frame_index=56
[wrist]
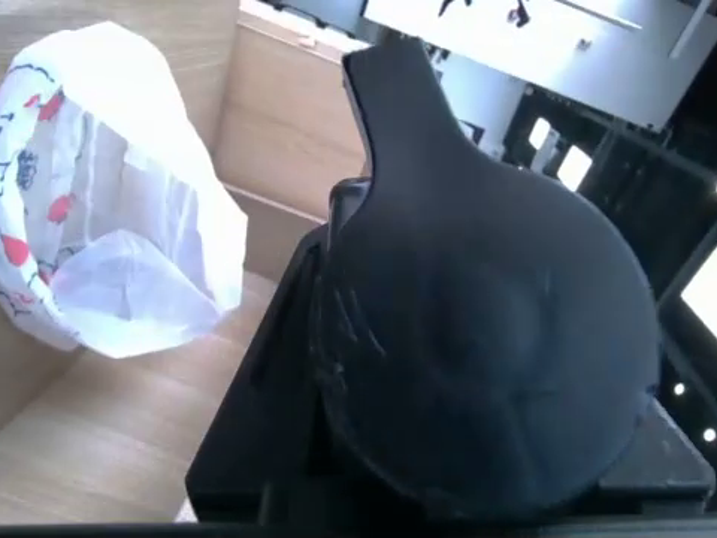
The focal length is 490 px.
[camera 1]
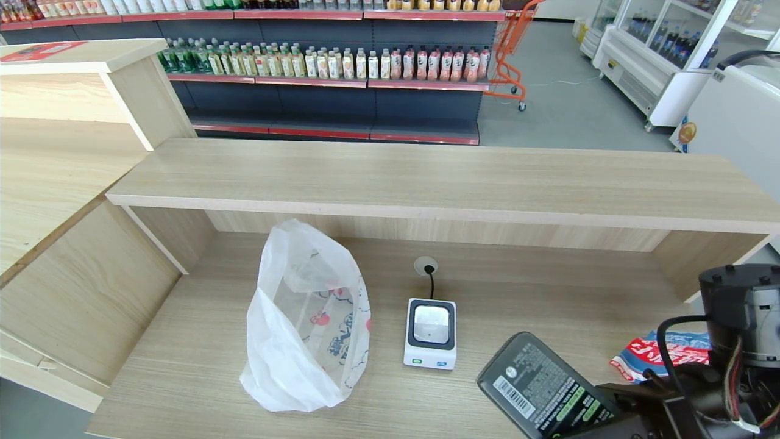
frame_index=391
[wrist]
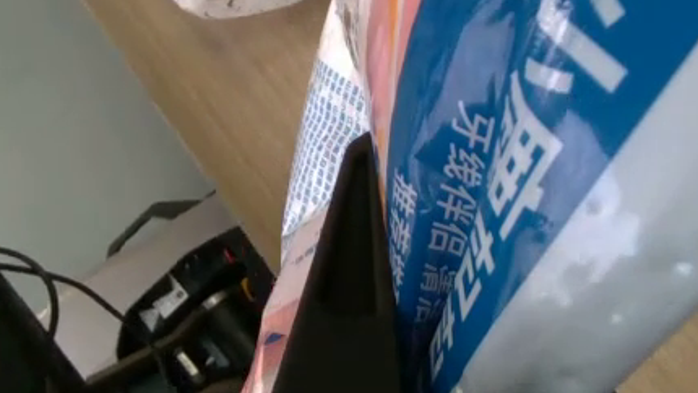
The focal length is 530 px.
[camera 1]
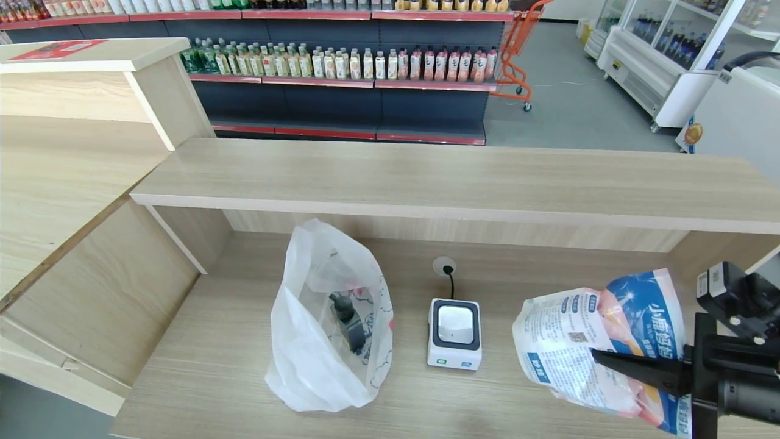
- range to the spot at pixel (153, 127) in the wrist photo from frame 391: 132 cm.
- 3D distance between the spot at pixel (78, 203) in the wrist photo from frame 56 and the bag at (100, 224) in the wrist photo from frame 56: 4 cm.
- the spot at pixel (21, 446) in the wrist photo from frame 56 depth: 49 cm.
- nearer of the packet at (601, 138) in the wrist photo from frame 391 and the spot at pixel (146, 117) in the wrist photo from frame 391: The packet at (601, 138) in the wrist photo from frame 391.
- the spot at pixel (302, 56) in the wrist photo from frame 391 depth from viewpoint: 43 cm.
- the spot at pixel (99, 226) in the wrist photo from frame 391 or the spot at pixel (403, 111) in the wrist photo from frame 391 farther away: The spot at pixel (99, 226) in the wrist photo from frame 391.
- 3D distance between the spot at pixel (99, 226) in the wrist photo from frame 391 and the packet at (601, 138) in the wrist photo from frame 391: 138 cm.
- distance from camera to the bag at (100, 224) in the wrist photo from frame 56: 55 cm.
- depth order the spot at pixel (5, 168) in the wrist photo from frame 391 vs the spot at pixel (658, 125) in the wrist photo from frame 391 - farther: The spot at pixel (5, 168) in the wrist photo from frame 391.
